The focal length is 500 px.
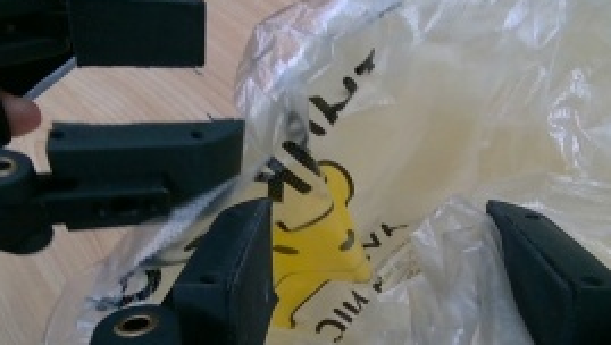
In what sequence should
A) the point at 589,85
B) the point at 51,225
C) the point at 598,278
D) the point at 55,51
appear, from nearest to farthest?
the point at 598,278, the point at 51,225, the point at 589,85, the point at 55,51

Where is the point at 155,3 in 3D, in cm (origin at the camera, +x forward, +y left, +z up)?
(15.9, 4.6, 5.2)

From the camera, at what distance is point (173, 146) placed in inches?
4.12

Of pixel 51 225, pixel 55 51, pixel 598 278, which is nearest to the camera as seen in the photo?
pixel 598 278

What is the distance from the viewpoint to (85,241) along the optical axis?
0.326 metres

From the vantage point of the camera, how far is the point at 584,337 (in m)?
0.066

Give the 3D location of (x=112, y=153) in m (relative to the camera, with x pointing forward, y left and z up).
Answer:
(0.102, 0.039, 0.004)

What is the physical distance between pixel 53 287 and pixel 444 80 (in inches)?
11.12

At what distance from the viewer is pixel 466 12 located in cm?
12.3

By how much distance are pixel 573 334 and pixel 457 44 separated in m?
0.082

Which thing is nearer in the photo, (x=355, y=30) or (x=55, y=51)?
(x=355, y=30)

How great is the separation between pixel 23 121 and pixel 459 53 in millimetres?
136

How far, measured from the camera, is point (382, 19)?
12.0 centimetres

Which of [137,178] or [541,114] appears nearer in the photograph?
[137,178]

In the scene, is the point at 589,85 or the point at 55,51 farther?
the point at 55,51

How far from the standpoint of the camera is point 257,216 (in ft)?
0.294

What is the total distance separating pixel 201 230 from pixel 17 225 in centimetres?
3.4

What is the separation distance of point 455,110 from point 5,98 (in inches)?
5.41

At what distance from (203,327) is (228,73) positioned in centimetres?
31.6

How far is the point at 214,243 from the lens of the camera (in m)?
0.079

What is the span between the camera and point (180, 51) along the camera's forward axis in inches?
6.70

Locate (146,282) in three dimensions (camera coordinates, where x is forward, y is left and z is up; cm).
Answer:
(9.7, 3.1, -2.2)

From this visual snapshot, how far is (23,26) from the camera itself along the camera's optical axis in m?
0.149
